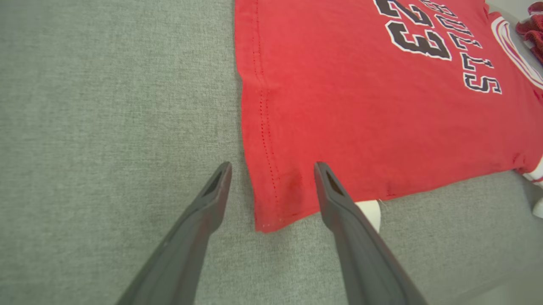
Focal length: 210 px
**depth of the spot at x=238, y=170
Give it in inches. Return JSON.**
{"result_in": 4.6}

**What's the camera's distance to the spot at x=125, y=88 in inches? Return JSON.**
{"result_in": 4.5}

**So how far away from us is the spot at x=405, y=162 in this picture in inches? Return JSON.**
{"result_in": 5.7}

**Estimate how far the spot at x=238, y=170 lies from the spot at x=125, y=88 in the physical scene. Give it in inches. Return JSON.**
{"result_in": 3.1}

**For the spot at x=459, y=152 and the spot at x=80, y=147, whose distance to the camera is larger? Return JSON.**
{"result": "spot at x=459, y=152"}

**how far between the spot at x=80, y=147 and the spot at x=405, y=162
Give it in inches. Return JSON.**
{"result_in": 7.7}

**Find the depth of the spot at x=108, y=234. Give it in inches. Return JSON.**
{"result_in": 3.8}

